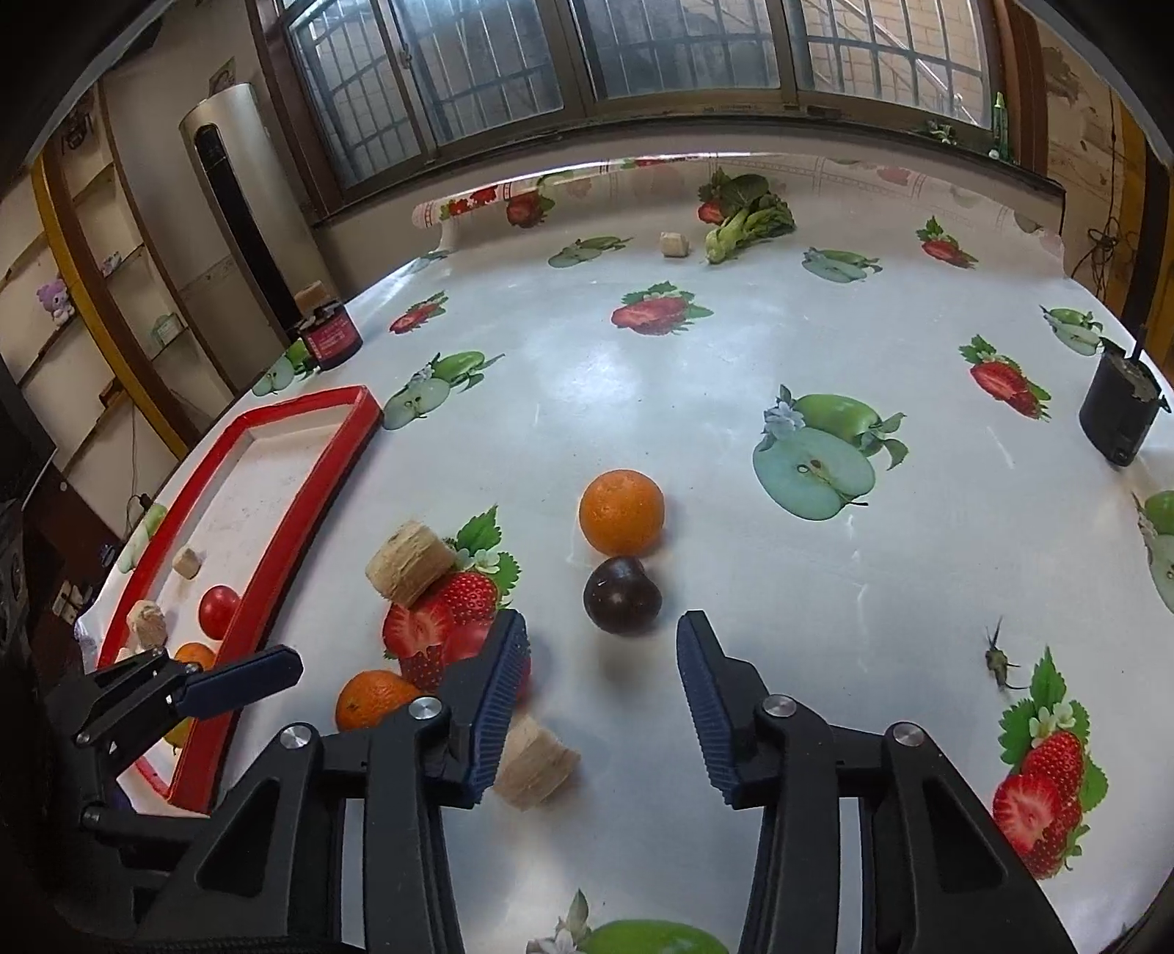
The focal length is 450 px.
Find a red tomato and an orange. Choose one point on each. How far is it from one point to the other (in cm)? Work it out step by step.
Red tomato: at (218, 604), depth ≈ 18.4 cm
Orange: at (621, 508), depth ≈ 17.0 cm
Offset in the image plane ≈ 23.2 cm
Depth offset = 18.4 - 17.0 = 1.4 cm
Distance = √(offset in the image plane² + depth offset²) = √(23.2² + 1.4²) = 23.2 cm
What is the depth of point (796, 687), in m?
0.137
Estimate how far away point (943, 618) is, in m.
0.135
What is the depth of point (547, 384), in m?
0.278
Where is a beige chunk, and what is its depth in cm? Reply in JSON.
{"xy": [413, 558], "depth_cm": 18.0}
